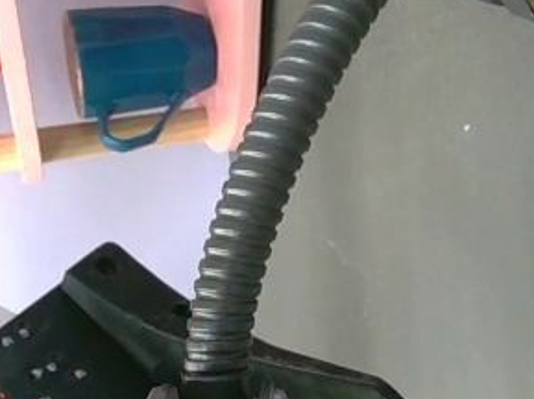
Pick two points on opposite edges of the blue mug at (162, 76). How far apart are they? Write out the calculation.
True span: about 11.5 cm
Edges: (73, 81), (215, 74)
Span in the image = sqrt((215 - 73)^2 + (81 - 74)^2) = 142 px
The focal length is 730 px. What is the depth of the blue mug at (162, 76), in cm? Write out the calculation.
Distance = focal length * true span / span in the image = 730 * 11.5 / 142 = 59.1 cm
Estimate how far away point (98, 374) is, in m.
0.229
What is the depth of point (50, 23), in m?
0.669
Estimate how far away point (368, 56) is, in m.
0.402
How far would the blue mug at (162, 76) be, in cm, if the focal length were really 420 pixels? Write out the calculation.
Distance = focal length * true span / span in the image = 420 * 11.5 / 142 = 34.0 cm
